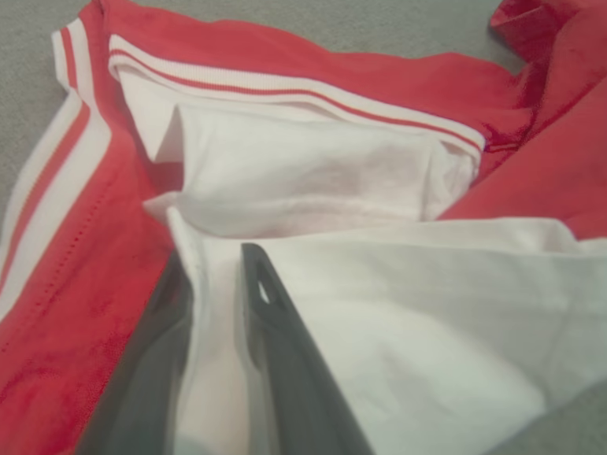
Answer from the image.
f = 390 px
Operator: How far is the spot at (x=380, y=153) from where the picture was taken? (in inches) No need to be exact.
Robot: 5
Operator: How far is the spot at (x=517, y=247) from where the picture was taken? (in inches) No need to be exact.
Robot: 4
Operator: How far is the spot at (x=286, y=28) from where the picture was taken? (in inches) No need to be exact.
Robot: 9
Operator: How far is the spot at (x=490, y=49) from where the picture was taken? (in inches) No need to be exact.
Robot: 11
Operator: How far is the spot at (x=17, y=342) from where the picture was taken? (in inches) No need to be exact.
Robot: 3
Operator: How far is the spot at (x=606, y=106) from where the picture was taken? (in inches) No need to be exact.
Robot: 7
